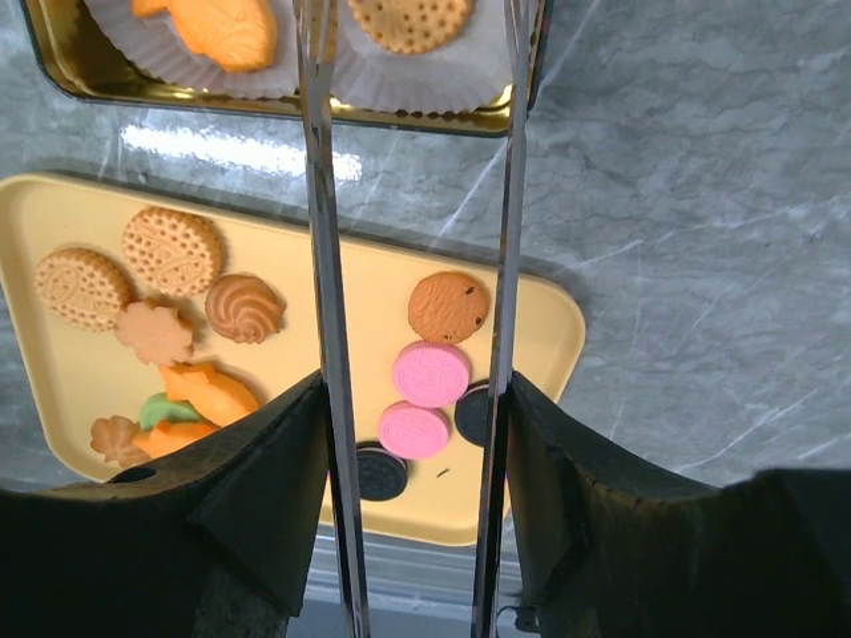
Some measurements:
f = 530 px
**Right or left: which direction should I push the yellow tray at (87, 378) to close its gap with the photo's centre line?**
Right

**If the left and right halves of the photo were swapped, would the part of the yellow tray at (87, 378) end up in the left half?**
No

